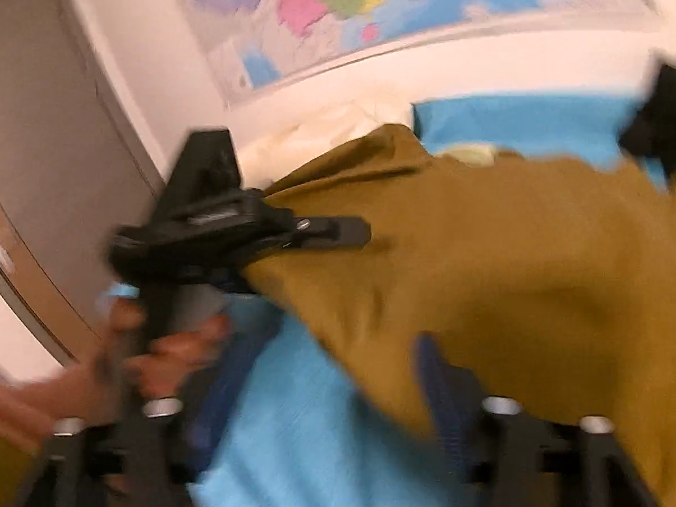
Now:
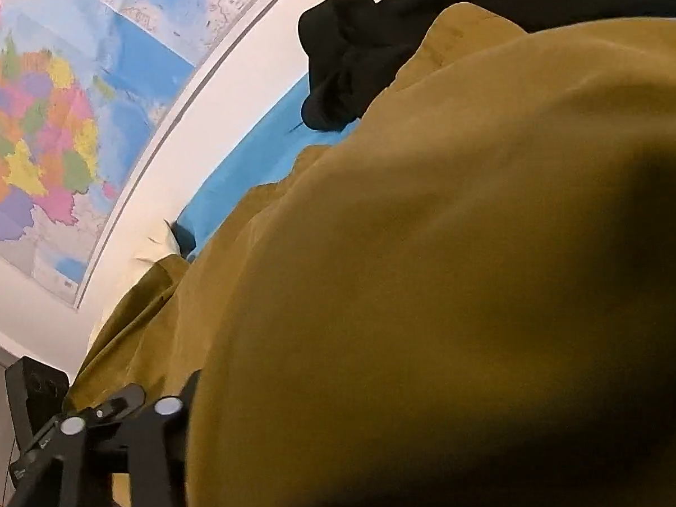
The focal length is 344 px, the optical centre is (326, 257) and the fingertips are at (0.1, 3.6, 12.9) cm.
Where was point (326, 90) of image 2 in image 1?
[665, 138]
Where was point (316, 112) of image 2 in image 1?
[645, 143]
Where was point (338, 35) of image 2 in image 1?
out of view
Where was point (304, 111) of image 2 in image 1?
[631, 133]
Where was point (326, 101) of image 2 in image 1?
[655, 143]
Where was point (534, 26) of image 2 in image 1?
out of view
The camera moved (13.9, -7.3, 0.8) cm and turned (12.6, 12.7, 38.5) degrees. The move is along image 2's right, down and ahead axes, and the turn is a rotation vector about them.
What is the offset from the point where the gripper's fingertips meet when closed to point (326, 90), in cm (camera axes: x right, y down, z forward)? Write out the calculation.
Same point in image 1: (665, 138)
Lens distortion: too large to triangulate
Depth ≈ 28.4 cm
Right of the camera ≈ 0.0 cm
Down from the camera ≈ -15.1 cm
Offset = (right, down, depth) − fingertips = (0.0, -15.1, 28.4) − (0.1, 3.6, 12.9) = (-0.1, -18.7, 15.5) cm
Between the fingers? no
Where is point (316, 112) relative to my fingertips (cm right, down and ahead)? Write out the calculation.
Same point in image 1: (645, 143)
Lens distortion: too large to triangulate
Depth ≈ 30.1 cm
Right of the camera ≈ -0.9 cm
Down from the camera ≈ -13.6 cm
Offset = (right, down, depth) − fingertips = (-0.9, -13.6, 30.1) − (0.1, 3.6, 12.9) = (-1.0, -17.2, 17.2) cm
Between the fingers? no
